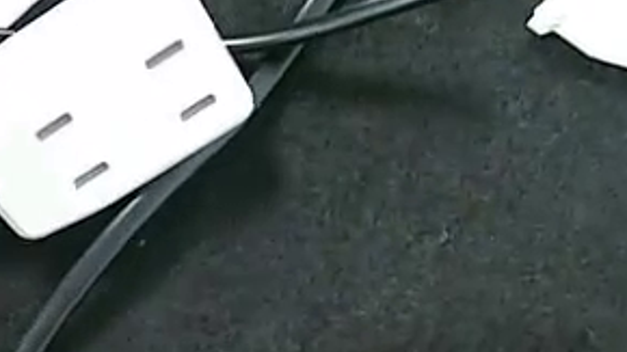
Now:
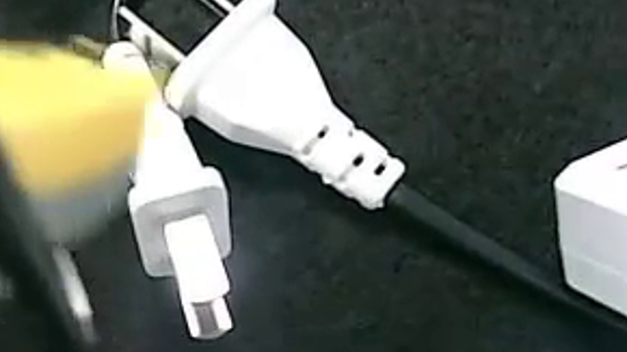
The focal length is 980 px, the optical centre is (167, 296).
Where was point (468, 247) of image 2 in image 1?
out of view
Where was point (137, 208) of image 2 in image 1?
out of view
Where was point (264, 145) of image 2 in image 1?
out of view
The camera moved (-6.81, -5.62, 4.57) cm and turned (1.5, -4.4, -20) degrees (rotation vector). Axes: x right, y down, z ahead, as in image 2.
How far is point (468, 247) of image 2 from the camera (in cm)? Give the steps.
In image 1: out of view, so can't triangulate
Depth ≈ 15.5 cm
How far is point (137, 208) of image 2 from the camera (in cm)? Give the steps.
In image 1: out of view, so can't triangulate
Depth ≈ 14.3 cm
